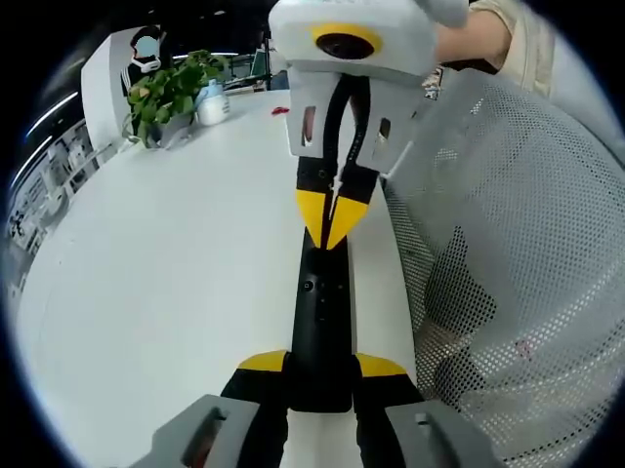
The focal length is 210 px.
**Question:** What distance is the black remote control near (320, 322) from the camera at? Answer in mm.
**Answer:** Roughly 125 mm.

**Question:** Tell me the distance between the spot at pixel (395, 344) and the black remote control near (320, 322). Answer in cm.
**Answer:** About 5.7 cm.

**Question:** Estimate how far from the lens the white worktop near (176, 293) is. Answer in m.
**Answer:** Looks like 0.144 m.

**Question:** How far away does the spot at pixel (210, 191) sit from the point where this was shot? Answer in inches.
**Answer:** I'd estimate 9.4 in.

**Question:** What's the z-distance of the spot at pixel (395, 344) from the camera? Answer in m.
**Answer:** About 0.130 m from the camera.

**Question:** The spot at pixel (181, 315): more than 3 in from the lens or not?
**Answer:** yes

